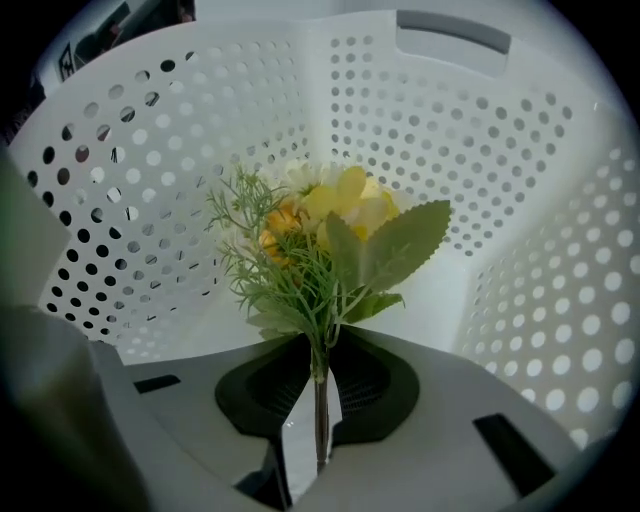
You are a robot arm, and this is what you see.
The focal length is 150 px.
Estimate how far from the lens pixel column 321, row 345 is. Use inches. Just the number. 3.7
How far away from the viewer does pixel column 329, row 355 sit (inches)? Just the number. 3.7
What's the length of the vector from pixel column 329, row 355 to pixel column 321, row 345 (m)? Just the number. 0.010
